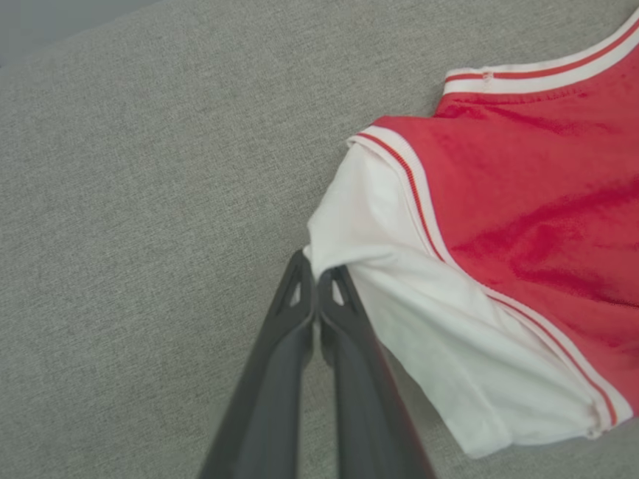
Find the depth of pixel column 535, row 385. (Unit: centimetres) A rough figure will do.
15

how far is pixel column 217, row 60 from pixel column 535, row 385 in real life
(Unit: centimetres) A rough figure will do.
22

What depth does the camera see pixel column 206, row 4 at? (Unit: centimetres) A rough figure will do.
21

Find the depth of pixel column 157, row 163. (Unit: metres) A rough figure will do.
0.18

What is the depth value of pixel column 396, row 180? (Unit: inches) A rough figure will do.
6

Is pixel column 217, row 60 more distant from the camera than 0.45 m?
no

